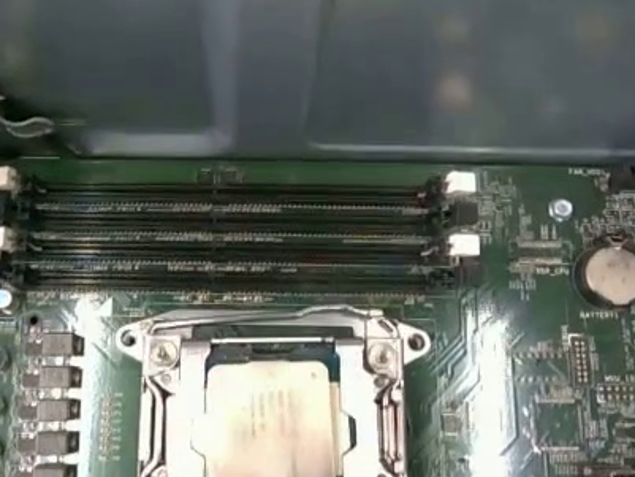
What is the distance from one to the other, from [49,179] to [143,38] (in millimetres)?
77

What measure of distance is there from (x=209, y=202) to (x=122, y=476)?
3.68 inches

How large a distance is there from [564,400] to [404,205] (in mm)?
82

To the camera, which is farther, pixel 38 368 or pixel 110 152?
pixel 110 152

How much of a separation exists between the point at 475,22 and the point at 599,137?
87 millimetres

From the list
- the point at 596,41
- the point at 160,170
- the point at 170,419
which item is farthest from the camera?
the point at 160,170

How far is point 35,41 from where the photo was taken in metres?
0.155

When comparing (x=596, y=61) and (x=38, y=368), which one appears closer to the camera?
(x=596, y=61)

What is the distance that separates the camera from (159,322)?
0.199 meters

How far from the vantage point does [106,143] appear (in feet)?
0.692

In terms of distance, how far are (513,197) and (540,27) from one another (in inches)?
3.23

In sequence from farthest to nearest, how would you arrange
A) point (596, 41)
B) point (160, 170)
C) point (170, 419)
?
point (160, 170)
point (170, 419)
point (596, 41)

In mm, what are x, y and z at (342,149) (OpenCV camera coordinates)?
(8, -30, 219)

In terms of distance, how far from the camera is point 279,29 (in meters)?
0.150

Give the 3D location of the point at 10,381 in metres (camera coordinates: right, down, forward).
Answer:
(-0.099, 0.046, 0.192)

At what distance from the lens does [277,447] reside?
0.189 meters

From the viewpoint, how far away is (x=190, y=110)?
0.193 m

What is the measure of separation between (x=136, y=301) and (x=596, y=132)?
15.8 centimetres

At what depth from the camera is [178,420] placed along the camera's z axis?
18.9 cm

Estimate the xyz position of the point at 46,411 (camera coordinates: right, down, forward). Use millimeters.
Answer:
(-84, 54, 185)

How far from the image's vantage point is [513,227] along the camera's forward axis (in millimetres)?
224

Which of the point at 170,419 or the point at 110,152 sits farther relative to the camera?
the point at 110,152

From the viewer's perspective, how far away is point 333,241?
214mm
